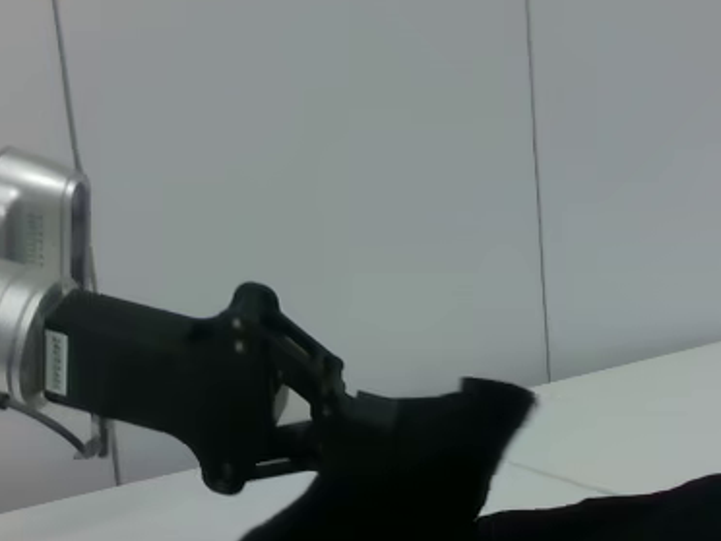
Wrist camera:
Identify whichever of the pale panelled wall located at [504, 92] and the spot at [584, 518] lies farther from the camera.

The pale panelled wall located at [504, 92]

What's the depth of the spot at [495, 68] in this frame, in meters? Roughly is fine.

1.01 meters

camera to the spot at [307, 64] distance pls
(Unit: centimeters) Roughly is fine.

94 centimeters

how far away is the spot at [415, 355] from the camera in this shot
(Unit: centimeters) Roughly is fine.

100 centimeters

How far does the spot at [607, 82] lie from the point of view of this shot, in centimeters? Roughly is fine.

106 centimeters

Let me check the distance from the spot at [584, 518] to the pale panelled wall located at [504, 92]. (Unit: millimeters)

464 millimeters

